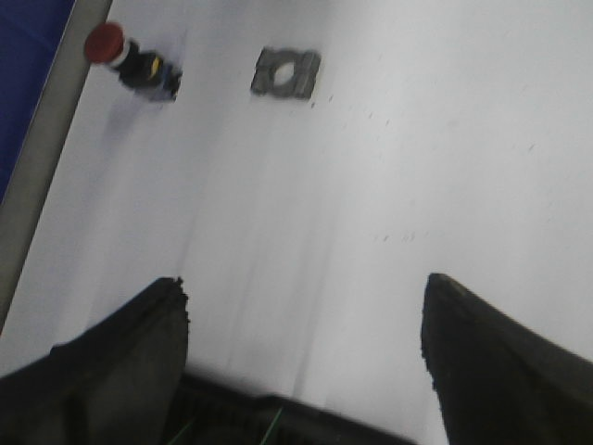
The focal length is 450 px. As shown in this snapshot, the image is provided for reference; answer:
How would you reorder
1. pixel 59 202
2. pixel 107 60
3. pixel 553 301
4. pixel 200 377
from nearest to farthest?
pixel 553 301, pixel 200 377, pixel 107 60, pixel 59 202

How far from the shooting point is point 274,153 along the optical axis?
0.35 meters

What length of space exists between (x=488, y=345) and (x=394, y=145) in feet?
0.77

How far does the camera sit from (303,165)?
0.33 m

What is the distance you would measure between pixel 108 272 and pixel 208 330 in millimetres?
116

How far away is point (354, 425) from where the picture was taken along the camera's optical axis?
26.7 cm

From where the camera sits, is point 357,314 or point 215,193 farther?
point 215,193

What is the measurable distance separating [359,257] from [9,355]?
1.095ft

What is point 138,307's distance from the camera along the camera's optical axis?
95 millimetres

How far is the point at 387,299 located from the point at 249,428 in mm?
110

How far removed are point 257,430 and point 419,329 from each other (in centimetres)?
10.9

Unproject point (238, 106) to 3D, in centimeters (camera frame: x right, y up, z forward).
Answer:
(-4.9, 8.0, 37.8)

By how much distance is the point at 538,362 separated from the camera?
73 mm

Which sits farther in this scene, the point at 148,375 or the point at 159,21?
the point at 159,21

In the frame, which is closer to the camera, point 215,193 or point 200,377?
point 200,377

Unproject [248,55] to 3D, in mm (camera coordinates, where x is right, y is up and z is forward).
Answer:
(-41, 126, 390)

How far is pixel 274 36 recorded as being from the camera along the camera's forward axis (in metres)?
0.38

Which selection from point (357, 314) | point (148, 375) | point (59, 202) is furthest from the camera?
point (59, 202)

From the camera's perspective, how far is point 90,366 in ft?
0.24

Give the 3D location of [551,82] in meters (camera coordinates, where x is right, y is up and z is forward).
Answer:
(0.153, 0.071, 0.275)

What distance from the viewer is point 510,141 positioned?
275mm

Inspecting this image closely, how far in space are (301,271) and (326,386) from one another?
7.4 cm

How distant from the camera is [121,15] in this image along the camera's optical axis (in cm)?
48.5
